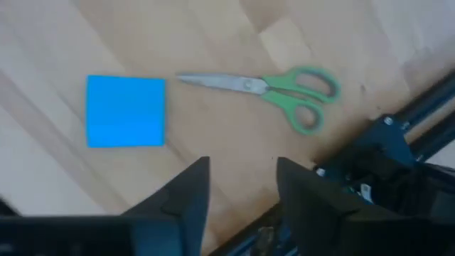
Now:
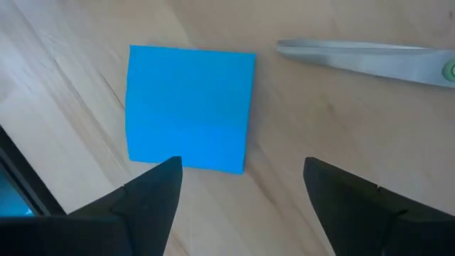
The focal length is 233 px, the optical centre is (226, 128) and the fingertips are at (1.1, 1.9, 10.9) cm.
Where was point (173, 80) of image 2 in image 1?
[120, 94]
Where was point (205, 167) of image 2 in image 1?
[140, 142]
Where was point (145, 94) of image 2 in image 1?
[102, 104]
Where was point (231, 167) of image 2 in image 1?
[155, 142]
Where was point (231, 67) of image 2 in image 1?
[153, 86]
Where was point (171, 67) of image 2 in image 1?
[118, 87]
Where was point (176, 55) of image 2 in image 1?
[120, 80]
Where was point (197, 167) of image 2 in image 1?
[135, 145]
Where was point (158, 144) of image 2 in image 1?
[111, 132]
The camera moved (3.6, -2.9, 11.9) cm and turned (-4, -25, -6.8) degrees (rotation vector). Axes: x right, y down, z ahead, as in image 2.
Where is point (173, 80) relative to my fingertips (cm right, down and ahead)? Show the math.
Same point in image 1: (120, 94)
Lens distortion: small
Without the rotation = (120, 94) rotated by (4, 25, 6.8) degrees = (233, 75)
Shift in x = 233 − 173 = 60 px
Pixels from centre = 233 − 226 = 7 px
Depth = (focal length × move right − pixels from centre × move ahead) ÷ shift = (233 × 3.6 − 7 × 11.9) ÷ 60 = (838.8 − 83.3) ÷ 60 = 755.5 ÷ 60 = 12.6 cm
Right of the camera = (x − centre x) × depth ÷ focal length = (173 − 226) × 12.6 ÷ 233 = -2.9 cm
Down from the camera = (y − centre y) × depth ÷ focal length = (80 − 128) × 12.6 ÷ 233 = -2.6 cm
Offset = (right, down, depth) − fingertips = (-2.9, -2.6, 12.6) − (1.1, 1.9, 10.9) = (-4.0, -4.5, 1.7) cm
Would closing now pinch that exact spot? no
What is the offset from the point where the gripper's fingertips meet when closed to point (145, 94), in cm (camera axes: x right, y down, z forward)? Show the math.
Same point in image 1: (102, 104)
Lens distortion: small
Without the rotation = (102, 104) rotated by (4, 25, 6.8) degrees = (217, 84)
Shift in x = 217 − 145 = 72 px
Pixels from centre = 217 − 226 = -9 px
Depth = (focal length × move right − pixels from centre × move ahead) ÷ shift = (233 × 3.6 − (-9) × 11.9) ÷ 72 = (838.8 − (-107.1)) ÷ 72 = 945.9 ÷ 72 = 13.1 cm
Right of the camera = (x − centre x) × depth ÷ focal length = (145 − 226) × 13.1 ÷ 233 = -4.6 cm
Down from the camera = (y − centre y) × depth ÷ focal length = (94 − 128) × 13.1 ÷ 233 = -1.9 cm
Offset = (right, down, depth) − fingertips = (-4.6, -1.9, 13.1) − (1.1, 1.9, 10.9) = (-5.7, -3.8, 2.2) cm
Would closing now pinch that exact spot? no
